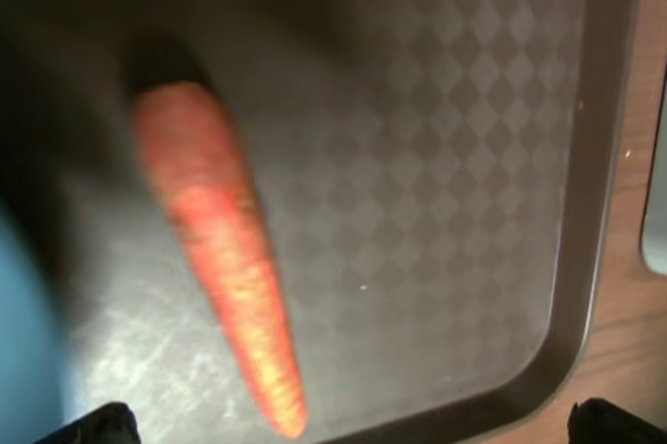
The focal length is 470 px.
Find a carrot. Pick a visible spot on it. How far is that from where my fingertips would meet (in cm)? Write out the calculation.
Where the fingertips would meet: pixel (346, 428), depth ≈ 9.5 cm
Carrot: pixel (184, 132), depth ≈ 12.5 cm
Ahead = object depth - fingertip depth = 12.5 - 9.5 = 3.0 cm
Right of the fingertips ≈ -4.4 cm
Down from the fingertips ≈ -6.8 cm
Distance = √(ahead² + right² + down²) = √(3.0² + (-4.4)² + (-6.8)²) = 8.6 cm
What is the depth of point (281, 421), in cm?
18.0
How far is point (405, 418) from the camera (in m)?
0.23
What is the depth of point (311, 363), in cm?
19.4
